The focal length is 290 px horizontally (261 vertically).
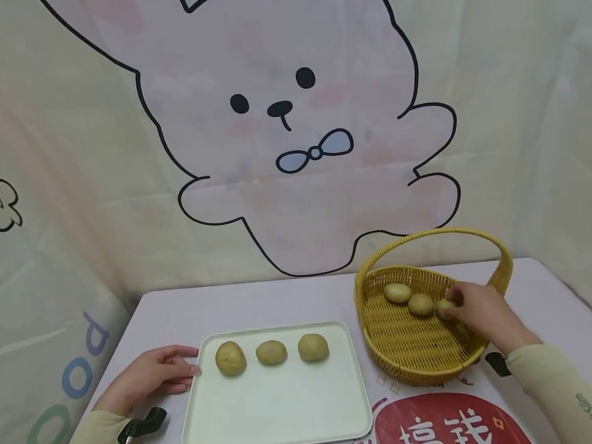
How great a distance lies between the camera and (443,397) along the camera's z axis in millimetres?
476

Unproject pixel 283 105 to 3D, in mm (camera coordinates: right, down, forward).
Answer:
(-23, -237, 531)

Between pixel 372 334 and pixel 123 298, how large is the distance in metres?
0.63

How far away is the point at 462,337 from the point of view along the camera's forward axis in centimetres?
55.7

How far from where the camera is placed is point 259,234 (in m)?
0.67

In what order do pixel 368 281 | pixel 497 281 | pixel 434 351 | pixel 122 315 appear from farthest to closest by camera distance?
pixel 122 315 > pixel 368 281 > pixel 434 351 > pixel 497 281

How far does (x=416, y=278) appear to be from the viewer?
0.63 meters

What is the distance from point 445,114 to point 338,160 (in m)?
0.23

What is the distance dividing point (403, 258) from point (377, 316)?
195 millimetres

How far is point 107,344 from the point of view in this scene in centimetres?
62.4

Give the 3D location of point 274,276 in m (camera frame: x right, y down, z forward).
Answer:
(-0.057, 0.156, 0.737)

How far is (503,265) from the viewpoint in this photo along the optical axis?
0.46 m

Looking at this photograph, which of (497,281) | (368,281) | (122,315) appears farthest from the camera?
(122,315)

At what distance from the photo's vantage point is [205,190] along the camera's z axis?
2.019 ft

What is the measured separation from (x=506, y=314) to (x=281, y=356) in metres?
0.39

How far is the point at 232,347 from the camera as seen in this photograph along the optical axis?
0.54 m

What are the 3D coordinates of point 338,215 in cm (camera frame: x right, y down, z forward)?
(9.6, -1.6, 64.1)

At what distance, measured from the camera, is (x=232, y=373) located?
512 mm

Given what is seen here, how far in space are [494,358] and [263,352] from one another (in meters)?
0.40

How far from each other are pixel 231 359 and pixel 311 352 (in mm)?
147

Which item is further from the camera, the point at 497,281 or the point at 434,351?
the point at 434,351

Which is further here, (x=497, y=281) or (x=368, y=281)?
(x=368, y=281)

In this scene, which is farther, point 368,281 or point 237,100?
point 368,281
